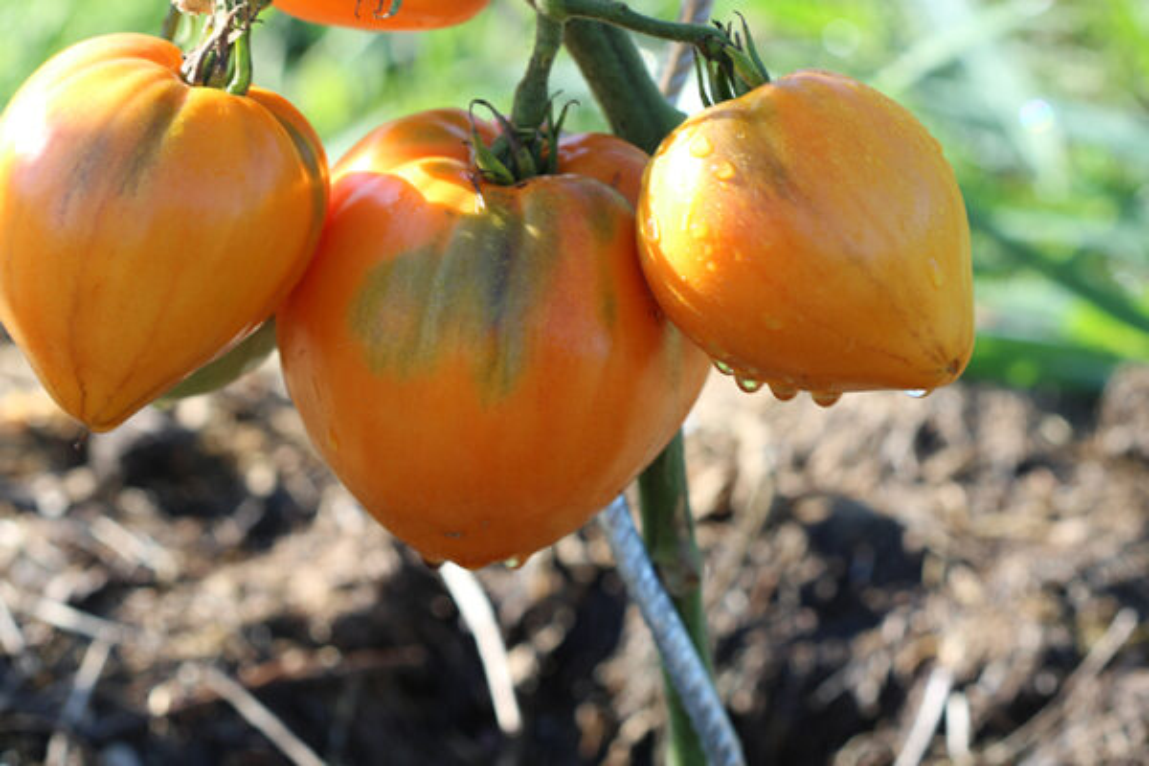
Seen from the camera, the ripening tomato at column 481, row 347 lies at a depth of 15.5 inches.
Measured in 3D, the distance from the ripening tomato at column 481, row 347 to the tomato calyx at column 518, row 146 is 2.1 inches.
distance from the surface at column 380, row 426 to the surface at column 472, row 441 is roughly 0.8 inches
